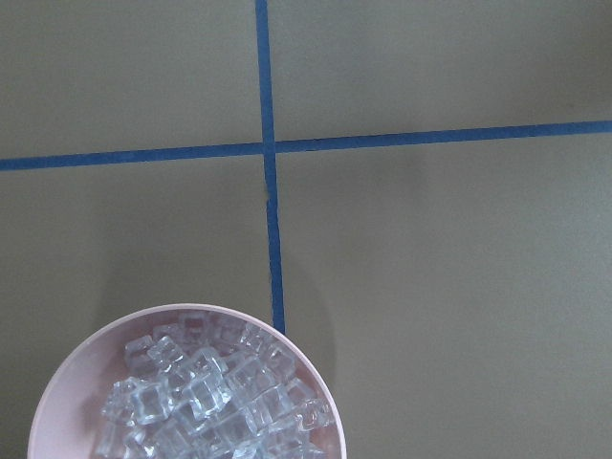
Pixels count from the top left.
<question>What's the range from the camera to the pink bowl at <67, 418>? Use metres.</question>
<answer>About 0.308 m</answer>
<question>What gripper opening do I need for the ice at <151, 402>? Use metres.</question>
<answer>About 0.025 m</answer>
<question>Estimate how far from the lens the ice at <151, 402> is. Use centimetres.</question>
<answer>About 30.6 cm</answer>
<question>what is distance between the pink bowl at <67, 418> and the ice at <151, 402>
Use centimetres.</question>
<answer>About 6.1 cm</answer>
